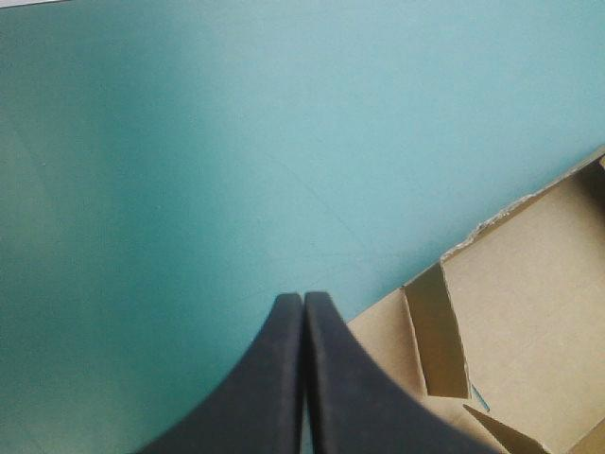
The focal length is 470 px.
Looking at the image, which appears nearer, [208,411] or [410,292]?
[208,411]

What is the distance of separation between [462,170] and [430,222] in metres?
0.07

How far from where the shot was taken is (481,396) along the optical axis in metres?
0.39

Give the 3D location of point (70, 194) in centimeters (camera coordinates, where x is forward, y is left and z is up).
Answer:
(42.3, 20.5, 0.8)

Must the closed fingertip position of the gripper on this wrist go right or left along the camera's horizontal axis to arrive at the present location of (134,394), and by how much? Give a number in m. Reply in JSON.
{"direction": "left", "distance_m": 0.132}

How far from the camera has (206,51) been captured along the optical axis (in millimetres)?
481

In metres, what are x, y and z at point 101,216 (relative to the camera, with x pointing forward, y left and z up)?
(0.418, 0.175, -0.011)

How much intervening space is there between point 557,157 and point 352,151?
206mm

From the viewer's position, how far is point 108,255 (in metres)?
0.41

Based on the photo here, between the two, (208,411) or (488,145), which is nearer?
(208,411)

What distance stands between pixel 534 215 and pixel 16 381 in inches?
18.52

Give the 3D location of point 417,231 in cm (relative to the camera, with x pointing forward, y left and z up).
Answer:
(43.6, -11.0, -2.6)

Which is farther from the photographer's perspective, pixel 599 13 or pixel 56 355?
pixel 599 13

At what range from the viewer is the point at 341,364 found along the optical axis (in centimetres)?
8.2

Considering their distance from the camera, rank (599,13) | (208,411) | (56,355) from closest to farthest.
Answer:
1. (208,411)
2. (56,355)
3. (599,13)

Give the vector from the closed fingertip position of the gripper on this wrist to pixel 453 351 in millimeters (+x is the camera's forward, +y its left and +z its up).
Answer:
(226, -112, -77)

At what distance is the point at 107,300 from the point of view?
0.40 metres

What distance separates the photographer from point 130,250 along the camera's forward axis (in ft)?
1.35

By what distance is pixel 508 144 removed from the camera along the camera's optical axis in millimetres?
472

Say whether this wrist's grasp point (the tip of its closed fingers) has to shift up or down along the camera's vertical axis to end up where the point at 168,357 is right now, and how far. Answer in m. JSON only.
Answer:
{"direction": "down", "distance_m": 0.094}

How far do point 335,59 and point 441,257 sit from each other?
230mm

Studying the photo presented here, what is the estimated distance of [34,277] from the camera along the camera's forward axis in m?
0.40

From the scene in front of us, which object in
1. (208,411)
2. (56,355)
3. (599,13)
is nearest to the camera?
(208,411)

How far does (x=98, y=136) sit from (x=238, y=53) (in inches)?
6.34

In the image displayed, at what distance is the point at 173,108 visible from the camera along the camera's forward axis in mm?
458

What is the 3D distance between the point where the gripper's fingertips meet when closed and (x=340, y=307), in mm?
296

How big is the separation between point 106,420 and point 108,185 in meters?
0.20
